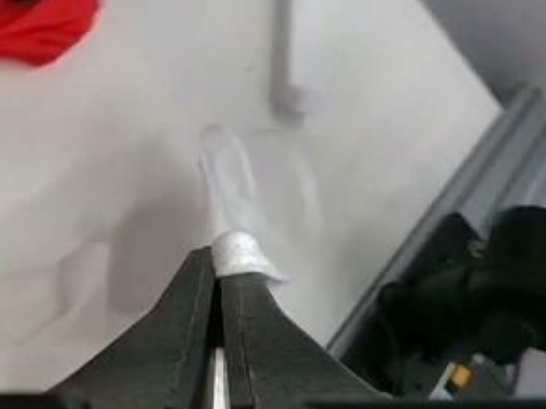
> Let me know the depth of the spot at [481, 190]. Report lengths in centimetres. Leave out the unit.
66.2
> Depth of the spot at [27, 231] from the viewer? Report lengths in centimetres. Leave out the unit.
42.4
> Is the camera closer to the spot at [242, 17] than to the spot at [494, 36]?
Yes.
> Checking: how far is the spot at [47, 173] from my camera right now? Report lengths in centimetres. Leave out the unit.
44.2
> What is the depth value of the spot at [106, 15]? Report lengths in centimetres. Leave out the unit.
49.9
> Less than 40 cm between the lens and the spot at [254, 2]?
No.
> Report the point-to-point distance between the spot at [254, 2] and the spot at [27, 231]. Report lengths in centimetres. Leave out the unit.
26.9
